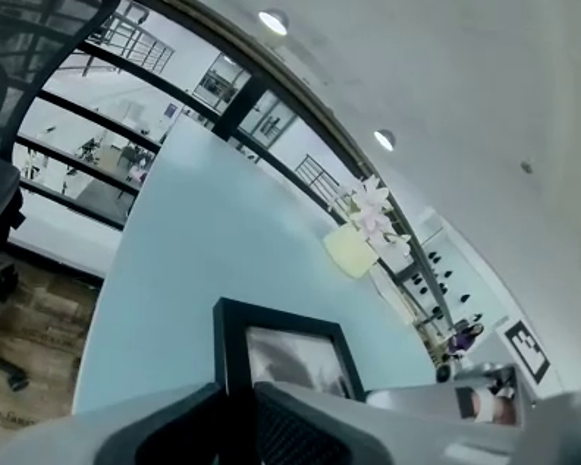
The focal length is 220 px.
How far away from the viewer does the spot at pixel (144, 307) sit?

Its depth is about 9.1 cm.

the depth at the spot at pixel (286, 276)?

It's 24.6 cm away.

What is the depth value of the spot at pixel (138, 276)?

The depth is 10.2 cm.

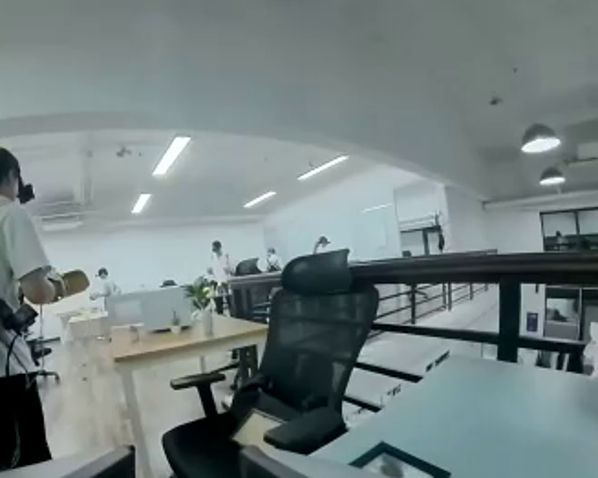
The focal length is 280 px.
How far away from the viewer does the spot at pixel (209, 90) sit?

Its depth is about 188.5 cm.

the depth at the spot at pixel (236, 295)?

It's 182.7 cm away.

What is the depth value of the spot at pixel (427, 361)?

The depth is 323.2 cm.

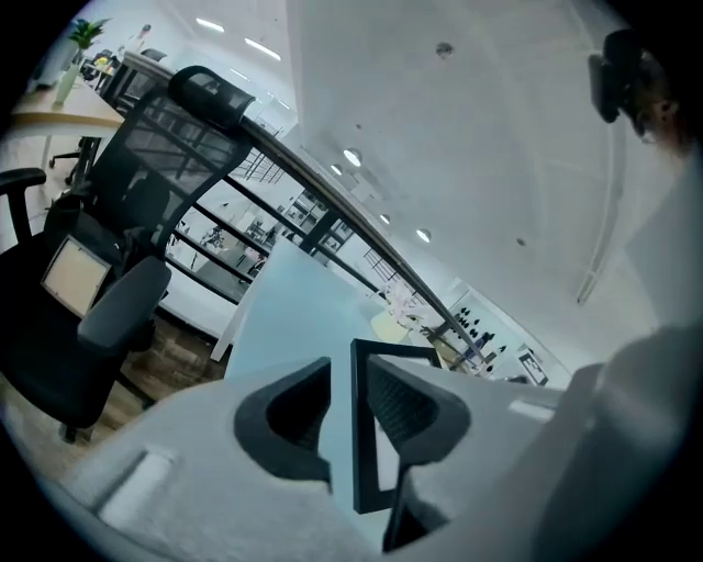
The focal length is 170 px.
How far away from the viewer does the spot at pixel (281, 135) sit?

Its depth is about 310.1 cm.

the depth at the spot at pixel (449, 290)?

It's 450.4 cm away.

What is the depth value of the spot at pixel (473, 226)?

The depth is 306.3 cm.

